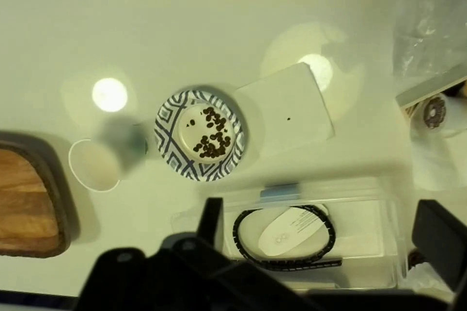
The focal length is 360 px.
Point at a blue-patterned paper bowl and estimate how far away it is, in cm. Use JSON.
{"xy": [200, 134], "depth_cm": 59.7}
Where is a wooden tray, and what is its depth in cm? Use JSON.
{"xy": [2, 212], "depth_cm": 74.0}
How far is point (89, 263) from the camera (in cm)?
80.6
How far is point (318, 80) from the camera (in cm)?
51.6
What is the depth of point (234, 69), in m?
0.54
